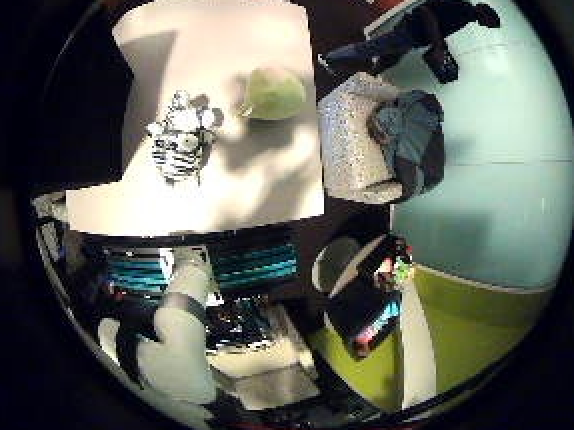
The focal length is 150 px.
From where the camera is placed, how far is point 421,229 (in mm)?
1418

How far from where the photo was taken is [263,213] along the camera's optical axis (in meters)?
0.354

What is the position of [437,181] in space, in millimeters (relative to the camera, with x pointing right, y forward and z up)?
(1112, 762, 181)

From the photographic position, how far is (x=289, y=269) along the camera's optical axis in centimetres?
46.1

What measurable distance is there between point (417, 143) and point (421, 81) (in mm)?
1163

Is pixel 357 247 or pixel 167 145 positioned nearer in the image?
pixel 167 145

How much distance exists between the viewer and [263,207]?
0.351 meters

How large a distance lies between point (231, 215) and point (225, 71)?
347 mm

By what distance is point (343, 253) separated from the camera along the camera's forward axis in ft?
4.913

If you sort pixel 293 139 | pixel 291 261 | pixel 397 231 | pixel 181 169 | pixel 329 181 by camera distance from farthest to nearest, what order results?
pixel 397 231, pixel 329 181, pixel 291 261, pixel 293 139, pixel 181 169

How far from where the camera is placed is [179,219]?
11.50 inches

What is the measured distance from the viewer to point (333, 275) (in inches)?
59.62

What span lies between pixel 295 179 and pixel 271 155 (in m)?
0.084

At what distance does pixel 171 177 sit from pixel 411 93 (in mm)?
1442

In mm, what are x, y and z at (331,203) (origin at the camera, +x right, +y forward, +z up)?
(407, 1352, 103)

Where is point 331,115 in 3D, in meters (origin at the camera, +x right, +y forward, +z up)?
(0.304, 0.860, 0.691)

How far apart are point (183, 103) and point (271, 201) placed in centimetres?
27.2

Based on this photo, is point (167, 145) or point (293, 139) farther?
point (293, 139)

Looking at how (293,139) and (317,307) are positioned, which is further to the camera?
(317,307)

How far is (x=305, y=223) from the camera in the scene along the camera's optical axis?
129.5 centimetres

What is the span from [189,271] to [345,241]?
4.627ft

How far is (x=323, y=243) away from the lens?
4.633 feet

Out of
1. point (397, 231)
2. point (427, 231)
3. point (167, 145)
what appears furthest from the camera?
point (397, 231)
